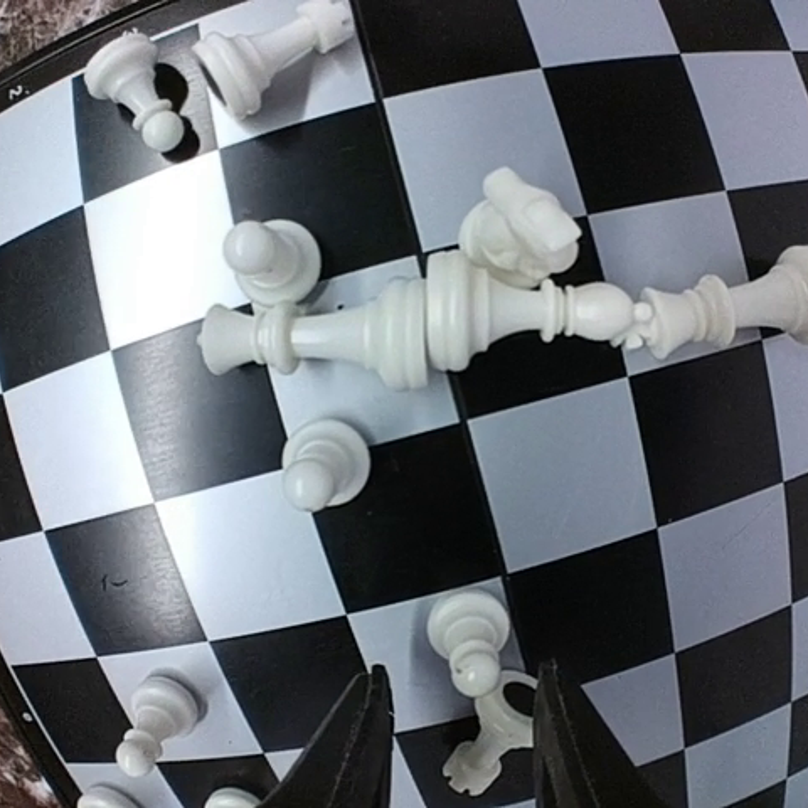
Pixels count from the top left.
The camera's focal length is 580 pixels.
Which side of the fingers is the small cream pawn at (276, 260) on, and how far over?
Left by 2.8 centimetres.
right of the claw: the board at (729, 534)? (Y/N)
Y.
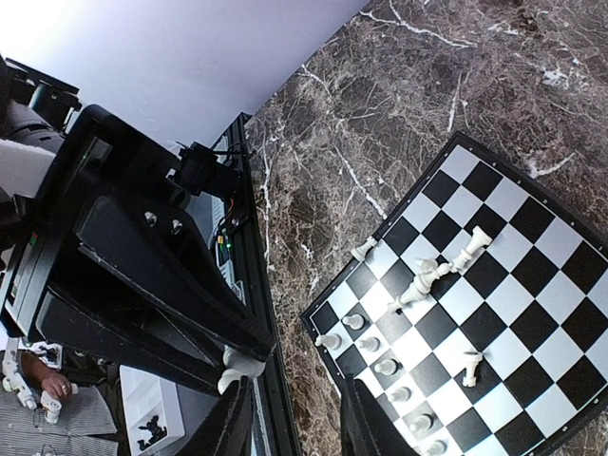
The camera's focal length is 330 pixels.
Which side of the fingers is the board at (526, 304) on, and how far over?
Right by 18.6 centimetres.
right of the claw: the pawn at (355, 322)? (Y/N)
Y.
